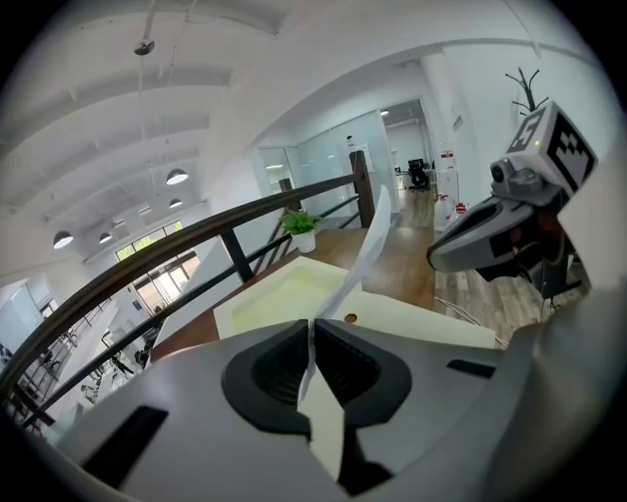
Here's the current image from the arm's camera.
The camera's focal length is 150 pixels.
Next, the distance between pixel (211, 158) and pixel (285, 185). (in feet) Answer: roughly 9.5 feet
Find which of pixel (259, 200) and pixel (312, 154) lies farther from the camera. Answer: pixel (312, 154)
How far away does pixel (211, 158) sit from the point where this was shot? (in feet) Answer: roughly 10.7 feet
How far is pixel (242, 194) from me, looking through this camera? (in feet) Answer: roughly 11.3 feet
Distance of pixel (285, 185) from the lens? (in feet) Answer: roughly 7.8 feet
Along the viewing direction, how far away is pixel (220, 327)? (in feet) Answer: roughly 0.9 feet
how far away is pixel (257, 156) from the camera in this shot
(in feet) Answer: roughly 9.8 feet
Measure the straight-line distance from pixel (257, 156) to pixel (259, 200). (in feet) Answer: roughly 10.5 feet
